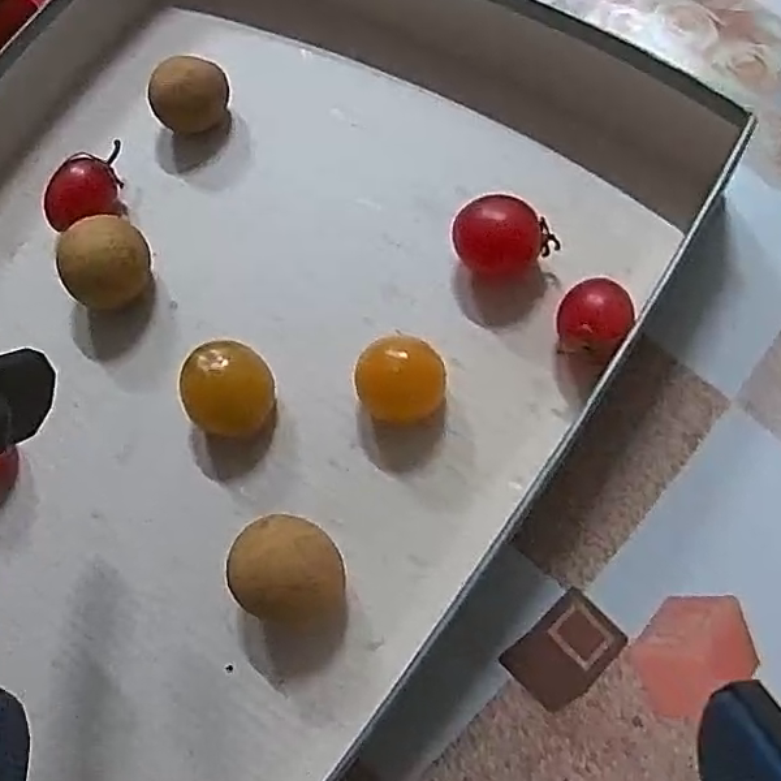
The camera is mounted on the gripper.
Q: Please work out how wide the brown fruit at (283,560) is. I need it in millimeters.
A: Roughly 26 mm
Q: Which is closest to the camera between the tray and the brown fruit at (283,560)?
A: The brown fruit
